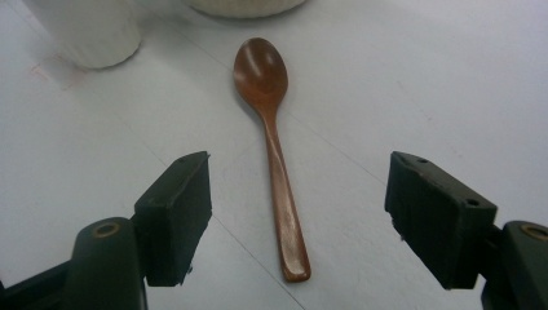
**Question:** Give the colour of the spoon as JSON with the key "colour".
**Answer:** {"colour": "brown"}

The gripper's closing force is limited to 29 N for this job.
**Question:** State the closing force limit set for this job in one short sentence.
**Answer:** The closing force limit is 29 N.

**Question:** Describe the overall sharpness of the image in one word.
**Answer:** Soft

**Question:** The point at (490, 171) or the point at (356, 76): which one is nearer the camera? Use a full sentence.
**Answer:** Of the point at (490, 171) and the point at (356, 76), the shallower in depth is the point at (490, 171).

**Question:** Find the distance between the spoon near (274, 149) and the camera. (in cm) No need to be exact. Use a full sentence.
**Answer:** From the look of it, the spoon near (274, 149) is 19cm from the camera.

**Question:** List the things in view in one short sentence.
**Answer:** A wooden spoon, two partly visible pale objects at the top edge, and two dark gripper fingers are in view over a white surface.

